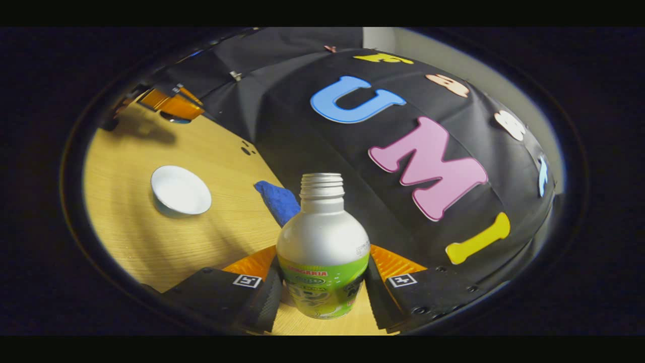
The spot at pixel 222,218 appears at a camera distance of 21.7 centimetres.
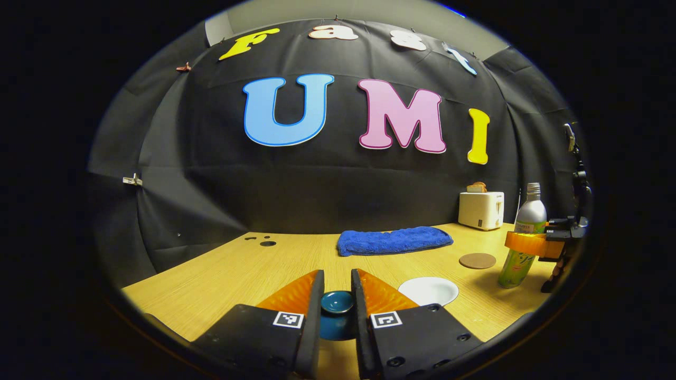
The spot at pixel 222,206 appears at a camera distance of 55.2 centimetres.
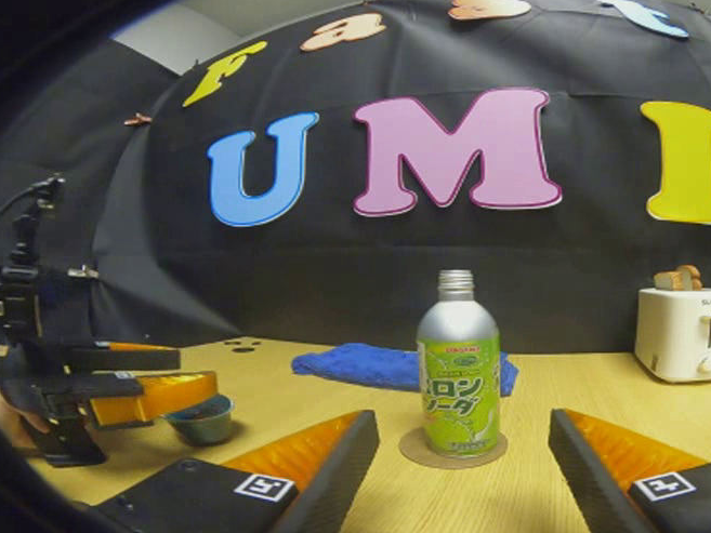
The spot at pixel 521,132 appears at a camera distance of 51.7 centimetres.
